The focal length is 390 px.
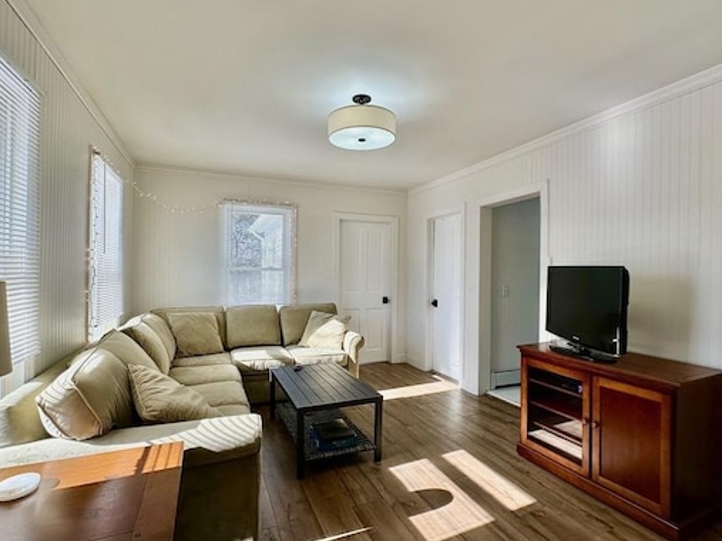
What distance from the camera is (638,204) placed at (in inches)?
105

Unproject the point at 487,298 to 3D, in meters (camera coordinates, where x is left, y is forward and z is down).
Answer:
(-1.38, 4.20, 0.31)

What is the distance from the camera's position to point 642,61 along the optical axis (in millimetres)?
2190

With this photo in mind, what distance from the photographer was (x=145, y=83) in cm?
252

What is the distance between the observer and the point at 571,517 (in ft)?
7.00

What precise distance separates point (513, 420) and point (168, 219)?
13.9 feet

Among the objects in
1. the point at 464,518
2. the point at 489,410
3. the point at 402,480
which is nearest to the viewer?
the point at 464,518

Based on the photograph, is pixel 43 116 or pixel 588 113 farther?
pixel 588 113

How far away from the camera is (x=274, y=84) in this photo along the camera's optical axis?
2.48m

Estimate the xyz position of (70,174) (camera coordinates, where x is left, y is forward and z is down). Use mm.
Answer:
(1784, 2362, -589)

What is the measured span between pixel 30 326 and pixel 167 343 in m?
1.78

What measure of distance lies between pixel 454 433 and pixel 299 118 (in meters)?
2.85

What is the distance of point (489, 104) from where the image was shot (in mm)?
2749

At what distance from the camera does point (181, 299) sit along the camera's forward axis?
178 inches

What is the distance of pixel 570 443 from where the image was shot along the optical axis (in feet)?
8.50

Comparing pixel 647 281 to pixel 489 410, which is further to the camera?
pixel 489 410

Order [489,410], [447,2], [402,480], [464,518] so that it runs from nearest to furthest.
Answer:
[447,2] → [464,518] → [402,480] → [489,410]

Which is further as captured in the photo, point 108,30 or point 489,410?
point 489,410

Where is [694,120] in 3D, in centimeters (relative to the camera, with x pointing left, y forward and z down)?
(-205, 238, -92)

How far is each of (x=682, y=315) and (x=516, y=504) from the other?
61.5 inches

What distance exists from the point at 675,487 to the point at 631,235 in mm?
1576

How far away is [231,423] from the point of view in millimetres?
1812

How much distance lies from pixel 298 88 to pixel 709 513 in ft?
11.3
